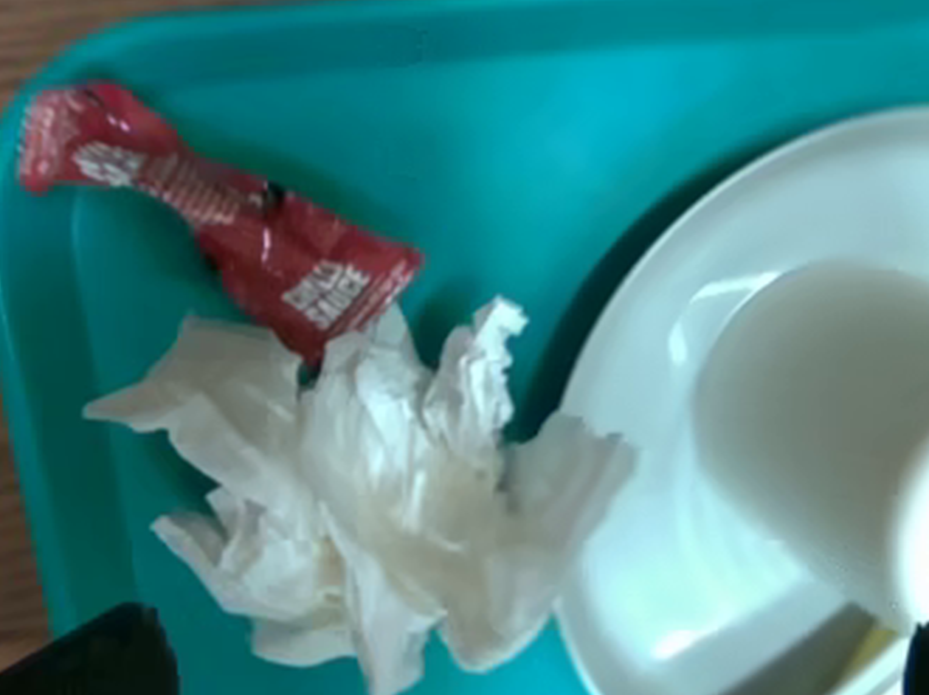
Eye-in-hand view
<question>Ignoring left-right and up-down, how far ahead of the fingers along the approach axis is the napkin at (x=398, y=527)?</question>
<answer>78 mm</answer>
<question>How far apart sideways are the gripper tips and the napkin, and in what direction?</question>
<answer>left by 28 mm</answer>
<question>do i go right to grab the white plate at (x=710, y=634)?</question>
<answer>yes</answer>
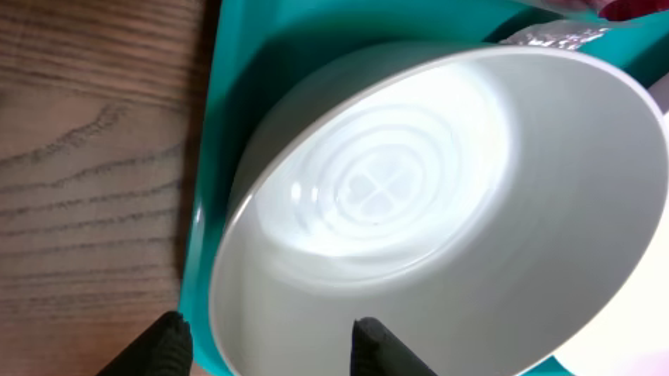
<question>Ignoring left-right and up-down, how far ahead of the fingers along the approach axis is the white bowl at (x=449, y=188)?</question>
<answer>64 mm</answer>
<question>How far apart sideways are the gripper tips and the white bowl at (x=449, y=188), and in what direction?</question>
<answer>right by 60 mm</answer>
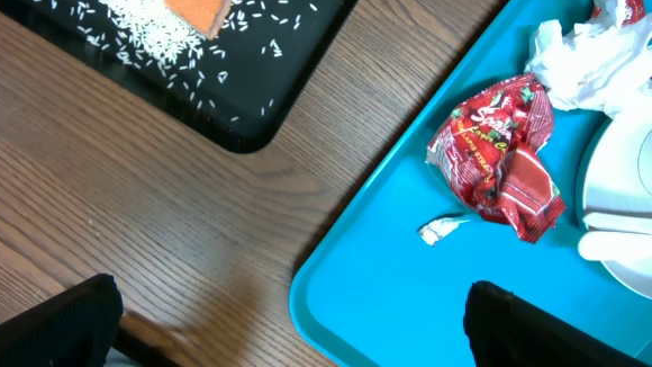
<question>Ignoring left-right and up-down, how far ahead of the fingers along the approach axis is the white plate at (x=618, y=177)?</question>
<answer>185 mm</answer>
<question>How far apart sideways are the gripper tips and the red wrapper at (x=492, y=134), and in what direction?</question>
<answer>right by 150 mm</answer>
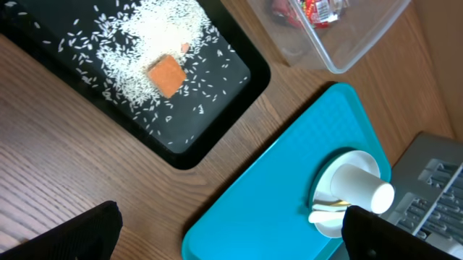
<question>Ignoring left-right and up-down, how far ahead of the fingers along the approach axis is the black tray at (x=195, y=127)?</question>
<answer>232 mm</answer>
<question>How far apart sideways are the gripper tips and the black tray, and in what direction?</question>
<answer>left by 52 mm</answer>
